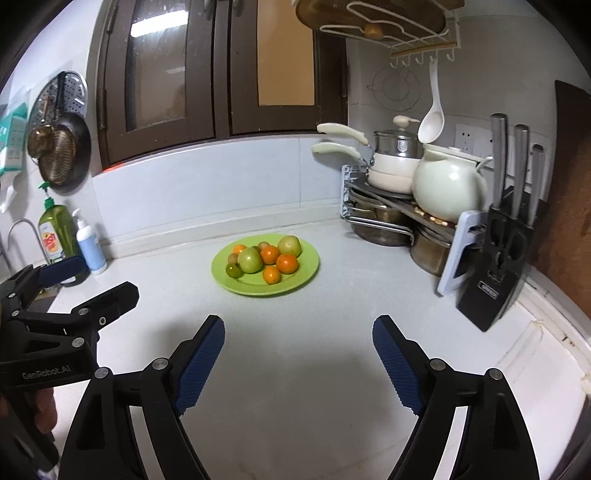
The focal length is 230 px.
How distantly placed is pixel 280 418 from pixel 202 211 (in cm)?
52.7

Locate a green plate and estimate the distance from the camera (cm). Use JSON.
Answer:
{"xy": [303, 273], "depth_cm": 42.6}

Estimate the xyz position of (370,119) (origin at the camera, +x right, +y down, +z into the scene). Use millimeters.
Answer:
(210, -392, 563)

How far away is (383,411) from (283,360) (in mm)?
149

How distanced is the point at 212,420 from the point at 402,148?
605 mm

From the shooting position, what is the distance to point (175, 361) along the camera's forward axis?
0.074 m

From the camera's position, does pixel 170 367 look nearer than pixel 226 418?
Yes

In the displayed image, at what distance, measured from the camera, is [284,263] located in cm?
42.9

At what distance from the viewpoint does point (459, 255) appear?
314 mm

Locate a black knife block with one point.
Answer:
[499, 270]

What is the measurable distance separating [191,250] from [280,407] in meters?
0.455

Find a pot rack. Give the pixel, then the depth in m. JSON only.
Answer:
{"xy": [394, 204], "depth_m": 0.444}

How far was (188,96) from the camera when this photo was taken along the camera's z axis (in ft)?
1.496

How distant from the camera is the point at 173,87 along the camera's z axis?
0.433m

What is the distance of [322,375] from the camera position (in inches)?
10.29

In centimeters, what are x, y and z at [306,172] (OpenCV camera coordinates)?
(2.2, -22.5, 61.1)

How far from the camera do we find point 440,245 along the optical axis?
397 millimetres

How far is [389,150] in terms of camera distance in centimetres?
46.6

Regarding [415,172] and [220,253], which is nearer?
[415,172]

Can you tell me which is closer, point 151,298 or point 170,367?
point 170,367
